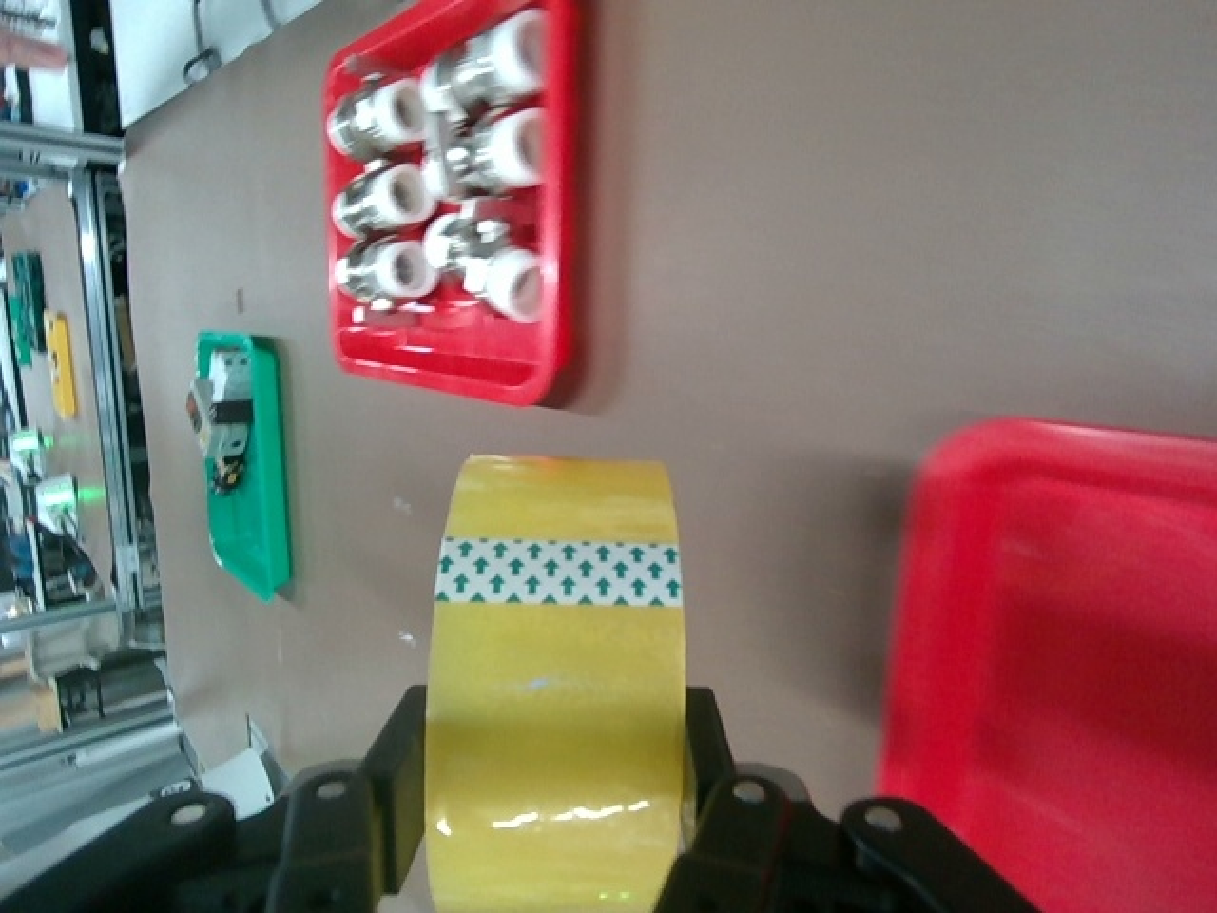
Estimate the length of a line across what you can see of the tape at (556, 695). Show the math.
True size: about 4.6 cm
Opposite edges: (430, 684), (683, 684)
Size in pixels = 683 - 430 = 253 px
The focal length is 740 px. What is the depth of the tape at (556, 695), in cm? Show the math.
Distance = focal length * true size / size in pixels = 740 * 4.6 / 253 = 13.5 cm
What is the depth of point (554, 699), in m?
0.130
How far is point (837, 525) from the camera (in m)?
0.338
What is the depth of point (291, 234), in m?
0.801
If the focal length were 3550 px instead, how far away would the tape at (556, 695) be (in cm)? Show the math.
Distance = focal length * true size / size in pixels = 3550 * 4.6 / 253 = 64.5 cm
